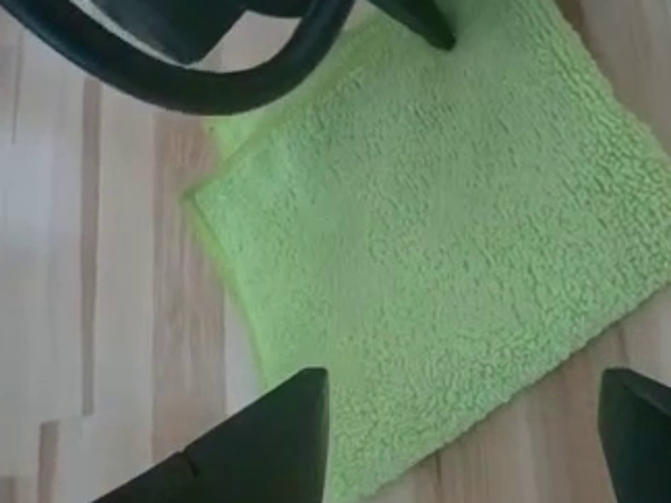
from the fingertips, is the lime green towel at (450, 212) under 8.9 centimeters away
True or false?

False

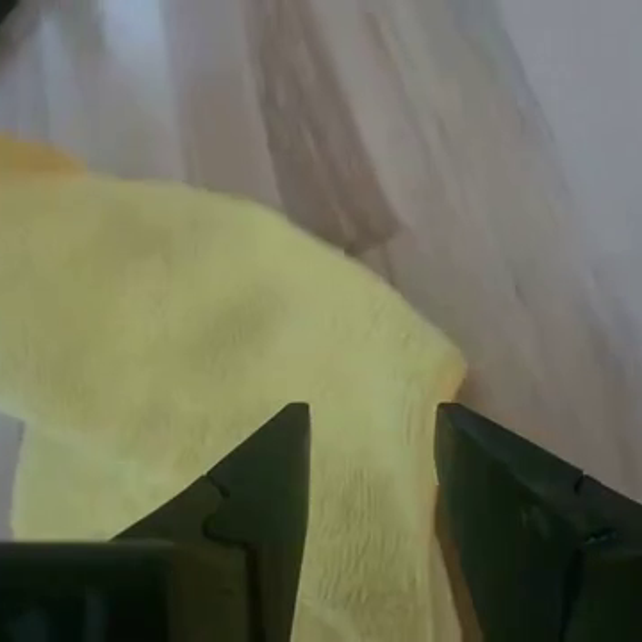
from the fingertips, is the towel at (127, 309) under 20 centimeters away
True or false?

True

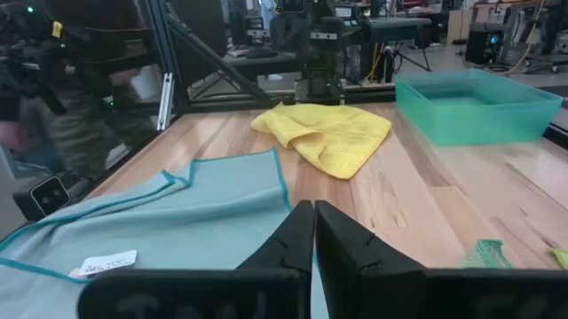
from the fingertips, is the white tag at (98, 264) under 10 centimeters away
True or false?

False

